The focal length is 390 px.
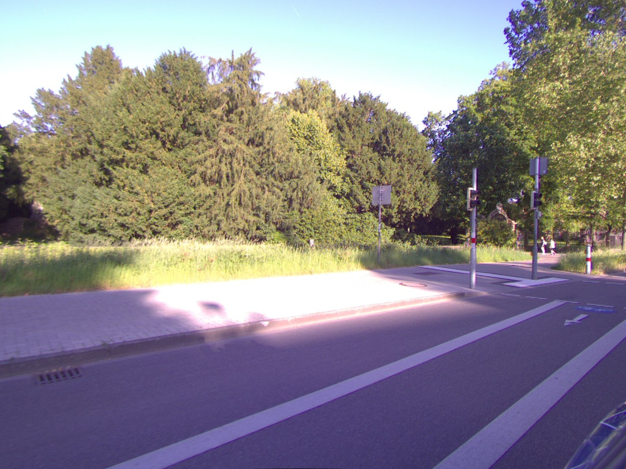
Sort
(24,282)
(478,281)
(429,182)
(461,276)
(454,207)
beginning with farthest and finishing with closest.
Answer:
(454,207), (429,182), (461,276), (478,281), (24,282)

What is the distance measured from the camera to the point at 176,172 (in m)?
29.9

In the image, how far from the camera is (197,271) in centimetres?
1099

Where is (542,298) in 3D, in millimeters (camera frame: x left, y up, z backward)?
(-5671, -1524, -9836)

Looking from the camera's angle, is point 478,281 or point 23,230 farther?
point 23,230

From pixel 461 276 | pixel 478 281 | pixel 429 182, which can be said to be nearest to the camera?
pixel 478 281

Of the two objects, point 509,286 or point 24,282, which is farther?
point 509,286

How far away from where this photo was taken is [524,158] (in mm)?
56716

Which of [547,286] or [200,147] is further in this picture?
[200,147]

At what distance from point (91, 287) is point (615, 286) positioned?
1492 centimetres

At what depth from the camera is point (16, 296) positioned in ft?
25.6

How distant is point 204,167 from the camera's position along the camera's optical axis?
30.2 meters

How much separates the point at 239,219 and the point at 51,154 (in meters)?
17.6

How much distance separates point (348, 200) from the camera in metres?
36.7

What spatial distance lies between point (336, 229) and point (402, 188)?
277 inches

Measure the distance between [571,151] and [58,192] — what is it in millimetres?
38898

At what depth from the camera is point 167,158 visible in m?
28.9

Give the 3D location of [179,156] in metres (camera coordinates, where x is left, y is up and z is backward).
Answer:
(10.35, 5.80, -29.75)

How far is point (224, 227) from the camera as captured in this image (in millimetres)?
30197

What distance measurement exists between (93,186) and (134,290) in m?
28.0

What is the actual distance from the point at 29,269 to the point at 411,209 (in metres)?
33.2

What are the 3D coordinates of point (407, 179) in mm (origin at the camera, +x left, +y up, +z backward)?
(-8483, 4794, -35293)

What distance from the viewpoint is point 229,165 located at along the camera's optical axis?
103ft
